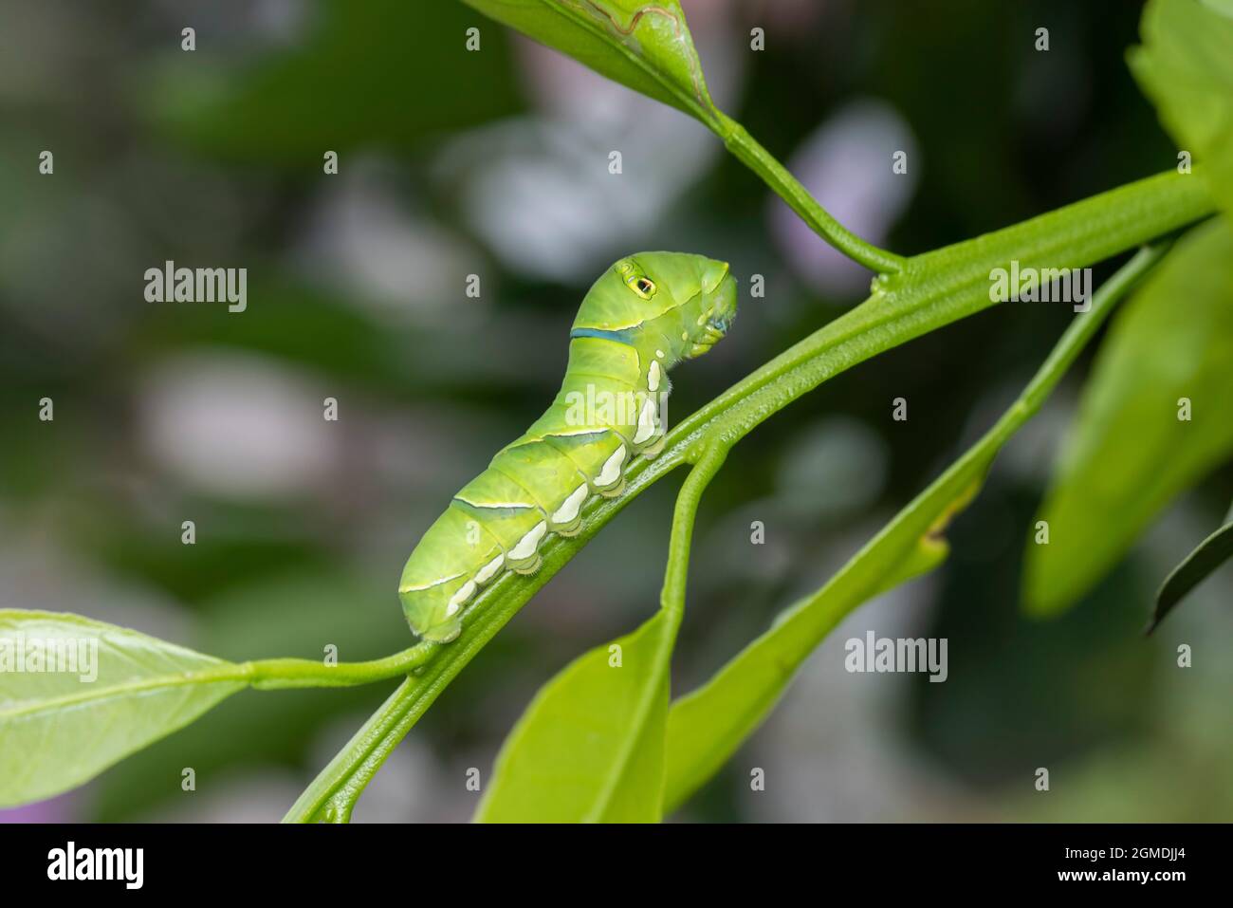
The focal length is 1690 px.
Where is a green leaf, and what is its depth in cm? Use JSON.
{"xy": [861, 578], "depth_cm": 13.2}
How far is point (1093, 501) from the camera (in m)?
0.14
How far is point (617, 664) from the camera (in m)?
0.12
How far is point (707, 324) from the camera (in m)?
0.15
